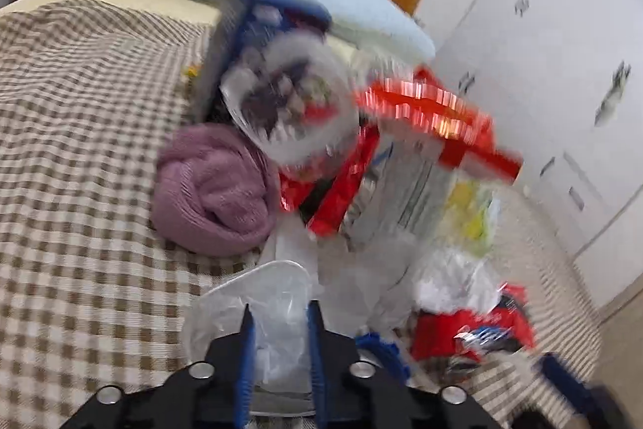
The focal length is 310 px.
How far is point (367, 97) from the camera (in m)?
0.129
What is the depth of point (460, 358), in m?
0.161
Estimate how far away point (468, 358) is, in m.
0.157
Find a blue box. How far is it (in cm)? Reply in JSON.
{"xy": [254, 13], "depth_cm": 14.7}
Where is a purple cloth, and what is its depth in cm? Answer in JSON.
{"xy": [216, 195], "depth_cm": 15.0}
